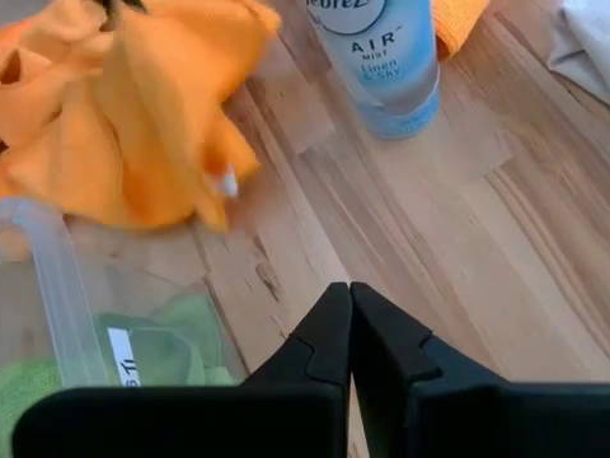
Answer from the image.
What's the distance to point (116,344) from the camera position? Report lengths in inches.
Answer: 6.7in
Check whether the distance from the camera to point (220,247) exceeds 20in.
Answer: no
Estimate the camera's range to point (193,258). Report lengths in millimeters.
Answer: 317mm
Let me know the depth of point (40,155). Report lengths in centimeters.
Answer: 37.7cm
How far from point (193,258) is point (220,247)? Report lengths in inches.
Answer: 1.0in
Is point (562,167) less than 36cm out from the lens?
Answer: yes
